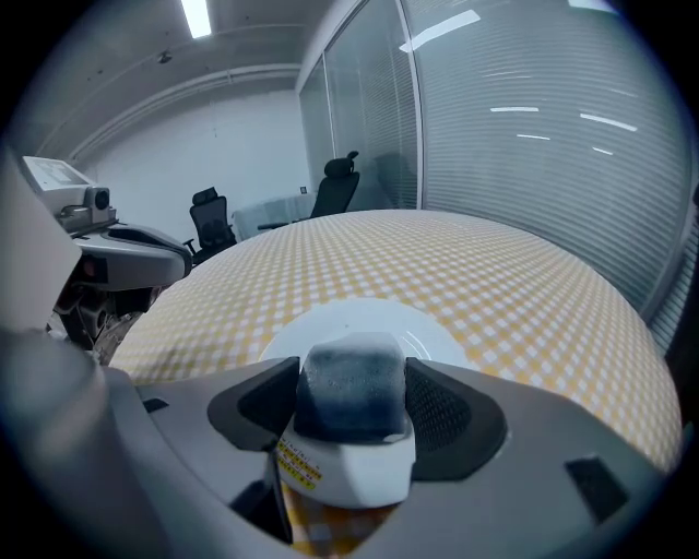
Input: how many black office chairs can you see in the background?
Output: two chairs
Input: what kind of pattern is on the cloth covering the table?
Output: yellow and white checks
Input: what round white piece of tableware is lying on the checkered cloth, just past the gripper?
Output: plate
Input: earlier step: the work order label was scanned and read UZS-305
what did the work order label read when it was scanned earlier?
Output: the work order label read UZS-305.
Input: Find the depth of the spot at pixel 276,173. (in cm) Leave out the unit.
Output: 219.1
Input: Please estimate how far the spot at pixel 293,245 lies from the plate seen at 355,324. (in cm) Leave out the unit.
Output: 29.5
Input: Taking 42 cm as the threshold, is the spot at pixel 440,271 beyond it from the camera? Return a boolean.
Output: false
